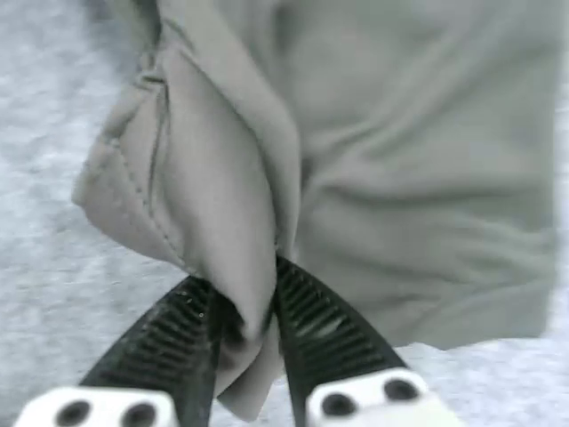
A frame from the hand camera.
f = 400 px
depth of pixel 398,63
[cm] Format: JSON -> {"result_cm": 14.0}
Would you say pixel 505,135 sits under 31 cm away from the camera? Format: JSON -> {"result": true}
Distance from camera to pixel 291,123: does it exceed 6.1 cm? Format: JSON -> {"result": true}
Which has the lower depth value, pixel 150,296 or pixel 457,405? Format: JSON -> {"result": "pixel 150,296"}
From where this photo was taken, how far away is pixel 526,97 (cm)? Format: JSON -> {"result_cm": 14.9}
